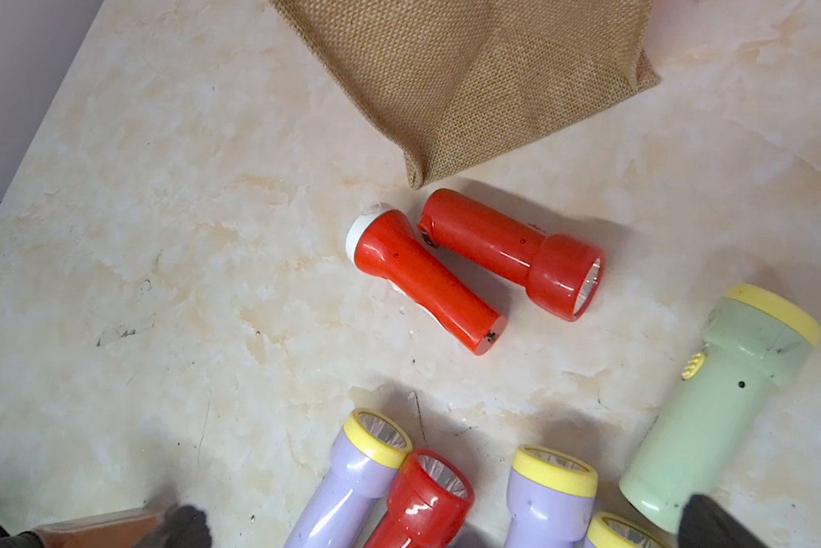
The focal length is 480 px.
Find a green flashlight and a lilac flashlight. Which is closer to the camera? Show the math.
Green flashlight: at (764, 336), depth ≈ 23.6 cm
Lilac flashlight: at (372, 447), depth ≈ 28.7 cm
Comparison: 23.6 < 28.7
Closer to the camera: green flashlight
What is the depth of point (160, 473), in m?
0.386
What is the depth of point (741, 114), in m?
0.311
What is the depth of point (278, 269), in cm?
40.3
